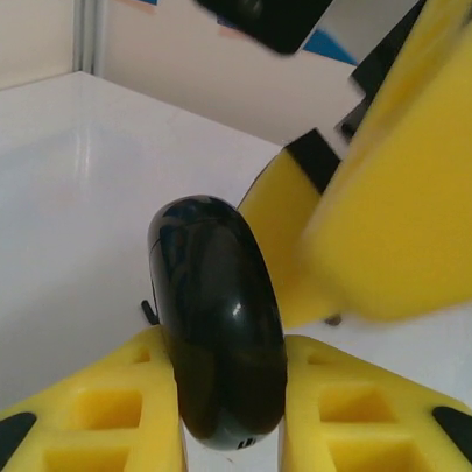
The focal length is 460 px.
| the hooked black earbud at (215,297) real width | 1.9 cm |
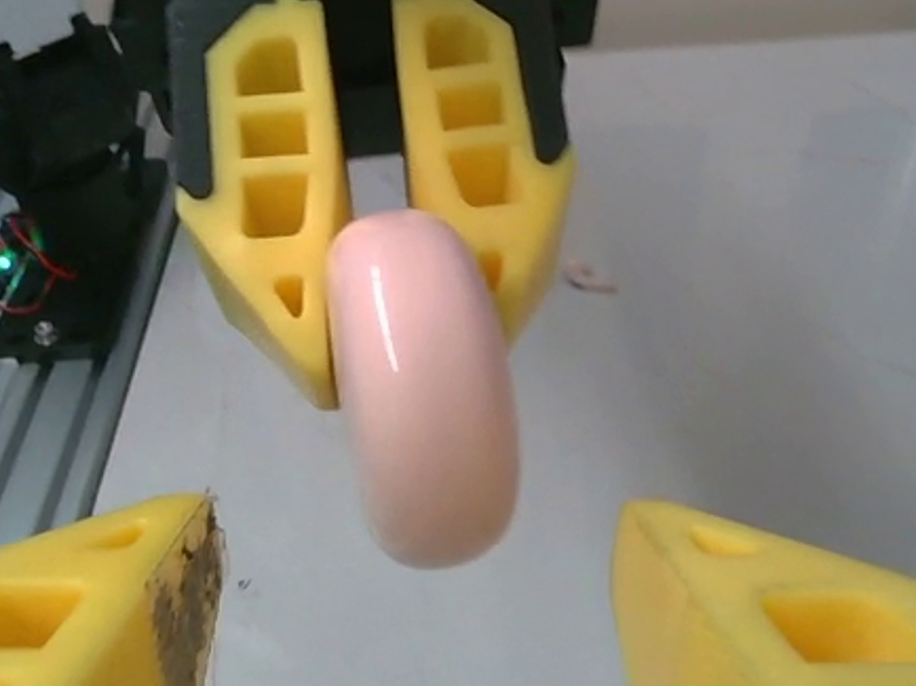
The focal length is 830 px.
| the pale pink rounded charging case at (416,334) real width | 2.2 cm |
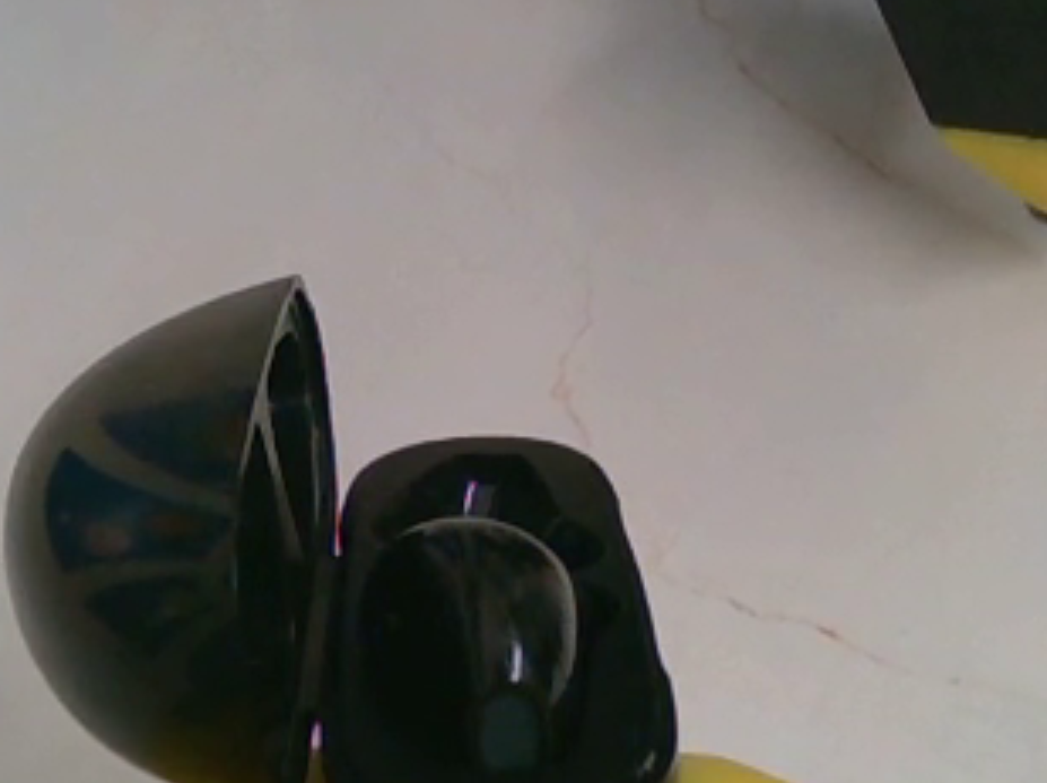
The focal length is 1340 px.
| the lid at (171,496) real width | 2.0 cm |
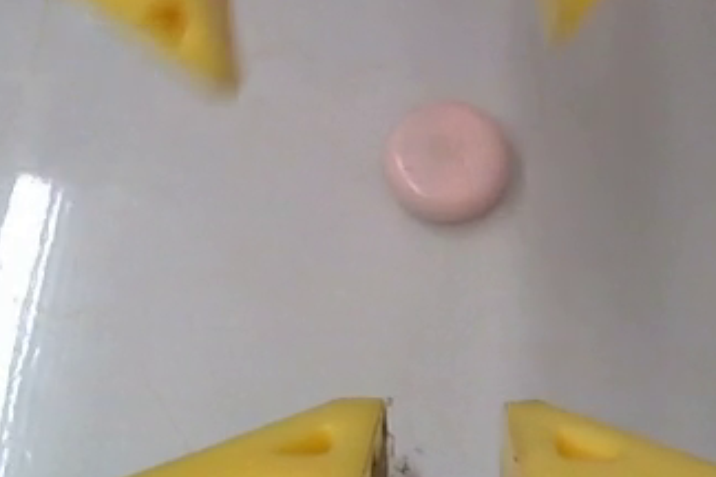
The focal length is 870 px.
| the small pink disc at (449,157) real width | 4.7 cm |
